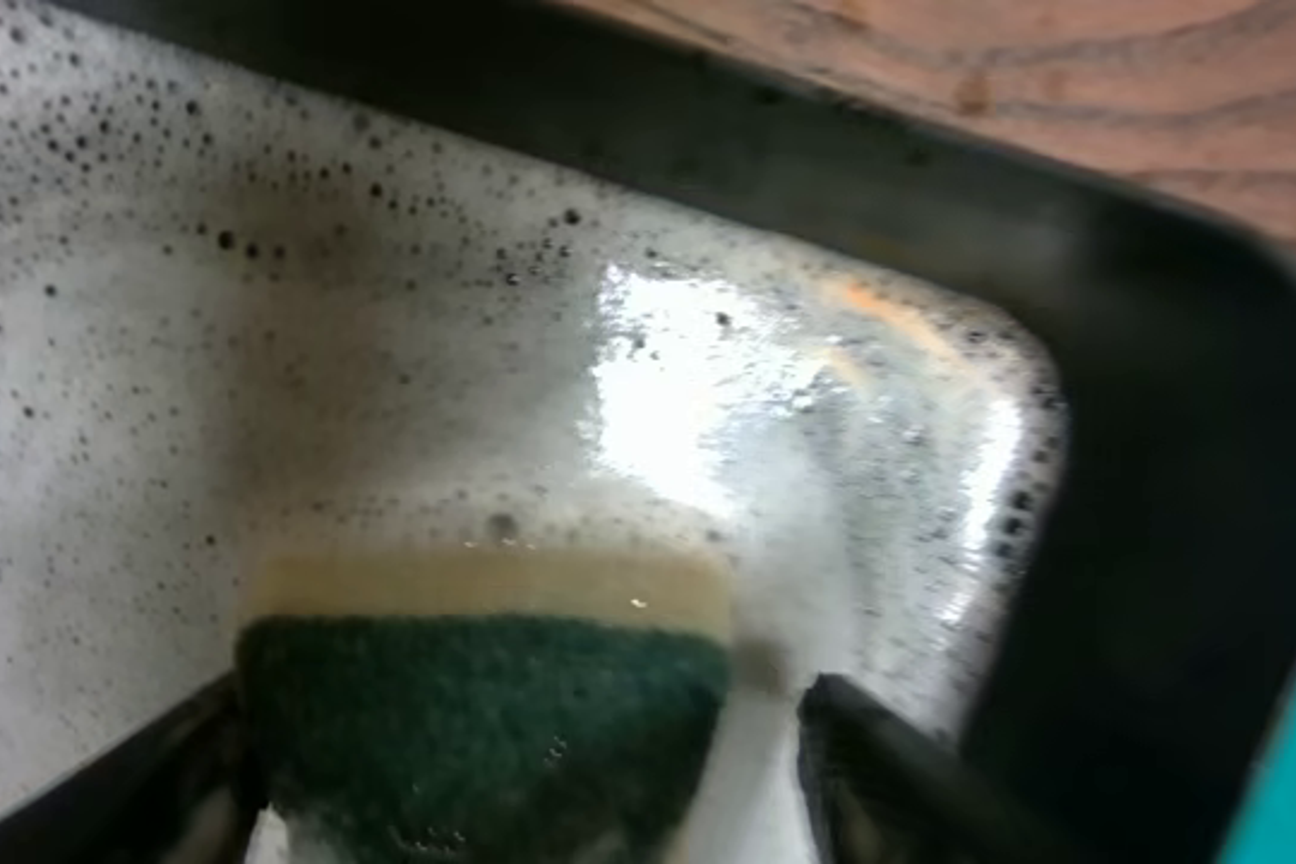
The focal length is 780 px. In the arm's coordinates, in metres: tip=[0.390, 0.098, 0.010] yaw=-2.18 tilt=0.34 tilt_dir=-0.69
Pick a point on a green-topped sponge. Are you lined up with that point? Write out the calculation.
Green-topped sponge: at (488, 709)
Where the gripper would land: (529, 710)
Offset right in the image ≈ -0.005 m
Offset up in the image ≈ 0.004 m
Image right, in the arm's axes = (cos(yaw), sin(yaw)) = (cos(-2.18), sin(-2.18)) = (-0.572, -0.820)
Image up, in the arm's axes = (-sin(yaw), cos(yaw)) = (0.820, -0.572)
Move = offset right · image right + offset up · image up = -0.005 · (-0.572, -0.820) + 0.004 · (0.820, -0.572) = (0.006, 0.002) m
New position = tip + move = (0.390, 0.098) + (0.006, 0.002) = (0.396, 0.100) m
Length of the move = √(0.006² + 0.002²) = 0.006 m
Lined up (within 0.02 m)? 0.006 < 0.02, so yes
